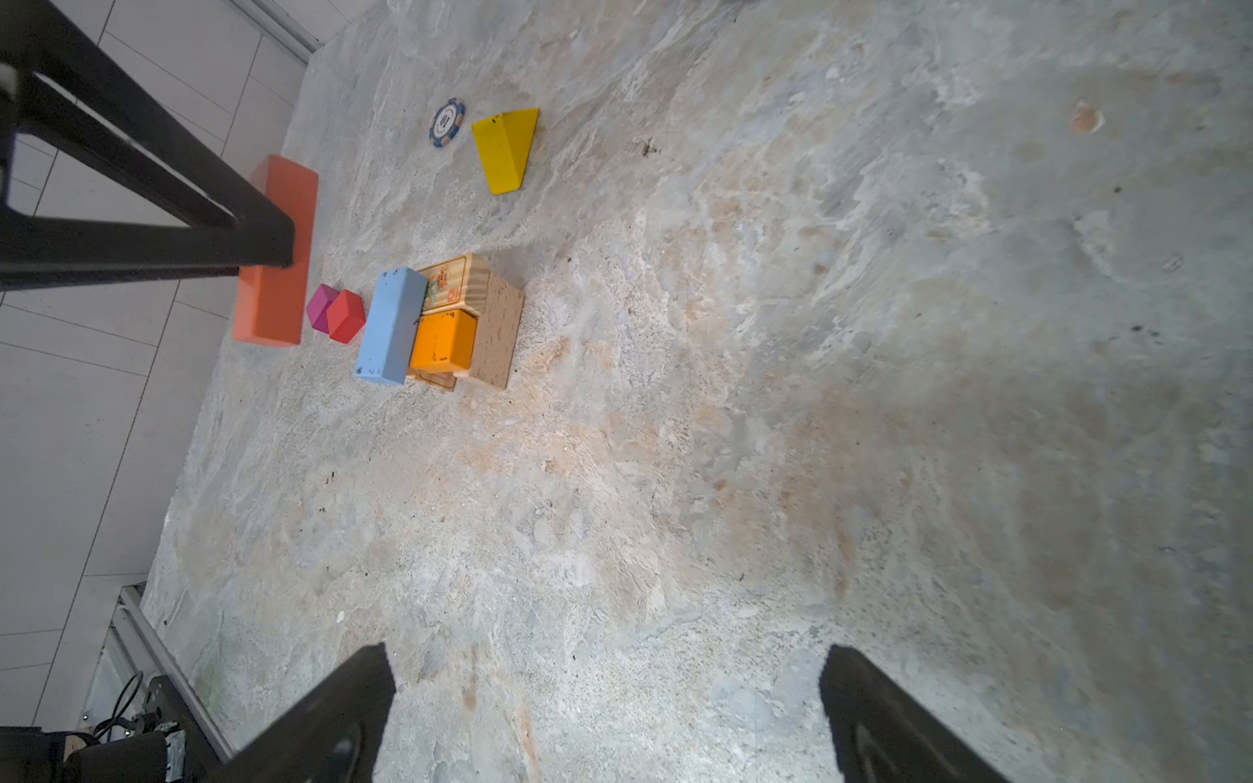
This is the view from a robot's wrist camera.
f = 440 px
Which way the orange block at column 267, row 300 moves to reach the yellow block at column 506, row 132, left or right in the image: right.
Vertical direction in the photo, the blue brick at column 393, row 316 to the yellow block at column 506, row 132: up.
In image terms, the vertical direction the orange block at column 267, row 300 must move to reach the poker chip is up.
